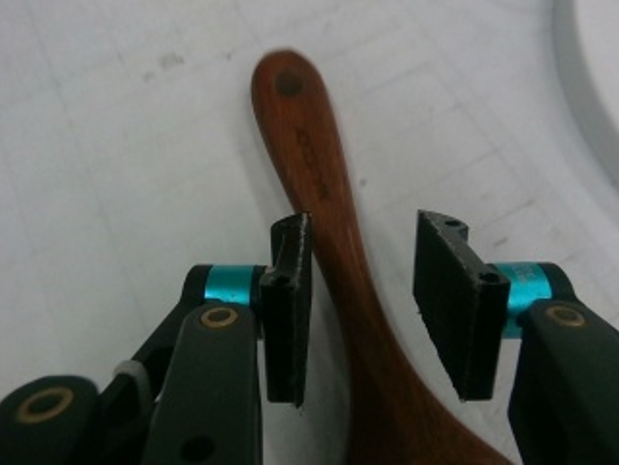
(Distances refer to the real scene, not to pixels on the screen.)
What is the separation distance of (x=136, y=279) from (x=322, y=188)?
0.208 feet

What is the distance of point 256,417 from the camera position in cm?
4.9

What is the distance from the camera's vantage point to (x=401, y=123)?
137 mm

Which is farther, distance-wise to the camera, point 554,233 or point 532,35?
point 532,35

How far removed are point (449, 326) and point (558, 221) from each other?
6.8 cm

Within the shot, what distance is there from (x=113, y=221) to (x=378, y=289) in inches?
3.35

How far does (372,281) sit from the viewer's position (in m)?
0.107

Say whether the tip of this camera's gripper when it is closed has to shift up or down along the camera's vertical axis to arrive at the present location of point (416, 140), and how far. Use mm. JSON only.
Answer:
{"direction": "up", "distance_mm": 36}

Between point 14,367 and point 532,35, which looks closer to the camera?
point 14,367

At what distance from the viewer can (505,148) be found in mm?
132

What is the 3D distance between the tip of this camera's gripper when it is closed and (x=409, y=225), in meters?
0.024

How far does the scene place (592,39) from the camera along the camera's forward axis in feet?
0.424

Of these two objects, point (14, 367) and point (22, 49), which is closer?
point (14, 367)

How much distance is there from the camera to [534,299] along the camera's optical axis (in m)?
0.071

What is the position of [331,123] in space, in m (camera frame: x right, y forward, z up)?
(0.006, 0.120, 0.031)

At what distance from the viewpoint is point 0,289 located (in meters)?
0.129

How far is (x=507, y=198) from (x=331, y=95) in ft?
0.217

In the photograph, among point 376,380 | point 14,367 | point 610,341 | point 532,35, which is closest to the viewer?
point 610,341

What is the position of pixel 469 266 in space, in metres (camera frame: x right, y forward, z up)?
(0.028, 0.073, -0.006)

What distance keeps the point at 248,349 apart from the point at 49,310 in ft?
0.314

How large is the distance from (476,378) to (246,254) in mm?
74

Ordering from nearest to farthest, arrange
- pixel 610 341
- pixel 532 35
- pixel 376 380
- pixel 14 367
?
pixel 610 341
pixel 376 380
pixel 14 367
pixel 532 35

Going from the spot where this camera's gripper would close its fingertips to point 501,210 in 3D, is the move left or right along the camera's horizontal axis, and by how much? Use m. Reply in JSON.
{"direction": "right", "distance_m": 0.046}

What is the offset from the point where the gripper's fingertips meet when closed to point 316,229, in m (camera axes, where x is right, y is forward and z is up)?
(-0.010, -0.009, 0.007)

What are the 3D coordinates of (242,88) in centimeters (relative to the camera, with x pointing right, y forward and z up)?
(-2.3, 14.6, 5.0)

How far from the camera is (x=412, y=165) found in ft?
0.434

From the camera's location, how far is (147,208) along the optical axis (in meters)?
0.134
